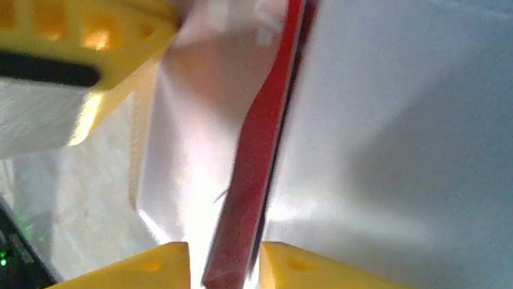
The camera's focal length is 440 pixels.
What's the camera depth reading for the red card? [centimeters] Answer: 10.6 centimeters.
Please state the horizontal and vertical adjustment that aligns the gripper's axis with the red card. [centimeters] Answer: Right: 0.8 centimeters, up: 1.3 centimeters.
